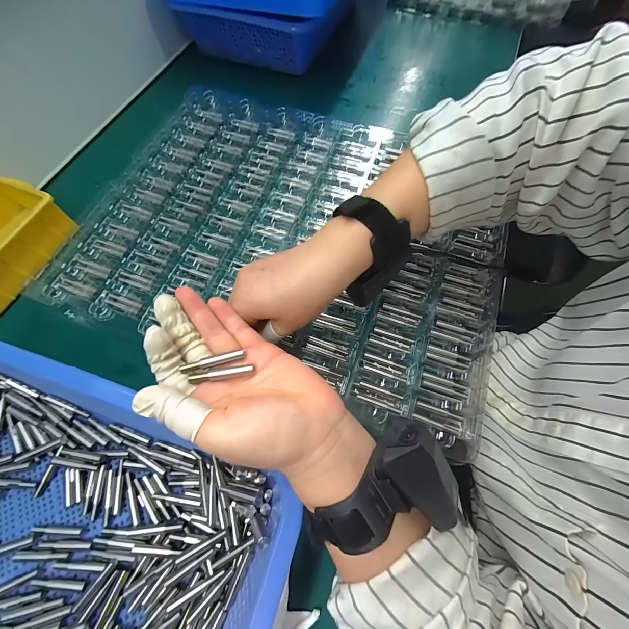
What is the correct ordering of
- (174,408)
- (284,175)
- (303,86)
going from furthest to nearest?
(303,86) > (284,175) > (174,408)

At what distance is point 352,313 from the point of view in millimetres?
320

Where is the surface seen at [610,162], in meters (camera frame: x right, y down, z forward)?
(0.199, -0.102, 0.197)

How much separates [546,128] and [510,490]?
0.268 metres

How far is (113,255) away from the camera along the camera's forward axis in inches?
14.13

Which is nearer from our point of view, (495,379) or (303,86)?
(495,379)

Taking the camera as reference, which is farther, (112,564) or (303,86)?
(303,86)

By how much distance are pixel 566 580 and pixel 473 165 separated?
0.275 m

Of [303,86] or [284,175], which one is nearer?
[284,175]

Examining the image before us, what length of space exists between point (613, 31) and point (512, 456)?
320 millimetres

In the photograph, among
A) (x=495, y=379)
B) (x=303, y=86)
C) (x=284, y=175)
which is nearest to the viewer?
(x=495, y=379)

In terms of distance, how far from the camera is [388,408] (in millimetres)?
277

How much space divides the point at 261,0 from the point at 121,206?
13.22 inches

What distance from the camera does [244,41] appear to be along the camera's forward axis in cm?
47.9

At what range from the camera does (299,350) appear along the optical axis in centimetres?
29.8

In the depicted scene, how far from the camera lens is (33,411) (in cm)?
27.8

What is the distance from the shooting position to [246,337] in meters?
0.218

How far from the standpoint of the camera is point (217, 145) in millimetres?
431

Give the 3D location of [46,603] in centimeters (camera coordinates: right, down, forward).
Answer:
(-20.9, 22.5, 22.9)

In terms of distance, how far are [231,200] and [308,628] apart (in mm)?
437

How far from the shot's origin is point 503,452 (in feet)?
0.886

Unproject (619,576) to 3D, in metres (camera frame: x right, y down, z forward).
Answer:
(0.159, 0.137, 0.153)

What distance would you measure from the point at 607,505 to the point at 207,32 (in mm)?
766
